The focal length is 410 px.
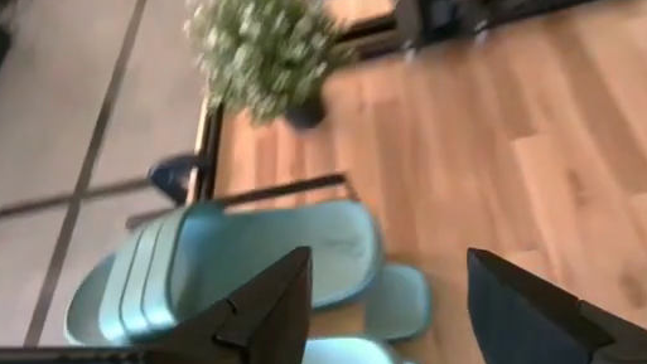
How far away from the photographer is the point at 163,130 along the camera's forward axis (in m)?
2.05

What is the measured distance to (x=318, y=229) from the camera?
30.5 centimetres

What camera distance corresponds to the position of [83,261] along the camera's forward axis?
1.78m

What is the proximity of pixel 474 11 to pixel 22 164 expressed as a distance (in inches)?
96.41

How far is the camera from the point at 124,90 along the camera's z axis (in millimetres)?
2323

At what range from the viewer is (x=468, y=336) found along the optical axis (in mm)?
387

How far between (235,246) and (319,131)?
30.4cm

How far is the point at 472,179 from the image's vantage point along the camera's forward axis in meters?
0.47

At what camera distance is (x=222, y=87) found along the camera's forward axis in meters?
0.47

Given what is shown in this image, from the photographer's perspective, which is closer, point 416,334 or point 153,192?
point 416,334

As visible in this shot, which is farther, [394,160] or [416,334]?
[394,160]

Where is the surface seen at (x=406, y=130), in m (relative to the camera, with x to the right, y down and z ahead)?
(0.111, -0.069, 0.540)

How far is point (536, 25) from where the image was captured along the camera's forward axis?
564mm

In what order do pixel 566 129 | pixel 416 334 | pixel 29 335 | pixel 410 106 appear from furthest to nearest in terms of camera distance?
1. pixel 29 335
2. pixel 410 106
3. pixel 566 129
4. pixel 416 334

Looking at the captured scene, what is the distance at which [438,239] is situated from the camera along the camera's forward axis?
1.471ft

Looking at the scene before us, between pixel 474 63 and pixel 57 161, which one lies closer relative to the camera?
pixel 474 63

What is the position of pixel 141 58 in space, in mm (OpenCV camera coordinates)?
(-1021, -697, 2425)

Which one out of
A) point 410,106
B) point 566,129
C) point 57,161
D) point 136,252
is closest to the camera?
point 136,252

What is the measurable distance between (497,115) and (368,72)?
20.5 centimetres

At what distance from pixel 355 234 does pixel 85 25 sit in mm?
3126

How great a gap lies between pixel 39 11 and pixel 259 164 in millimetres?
3317

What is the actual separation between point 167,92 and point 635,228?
7.181 ft

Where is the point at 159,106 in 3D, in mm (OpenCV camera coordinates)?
(-823, -380, 2153)
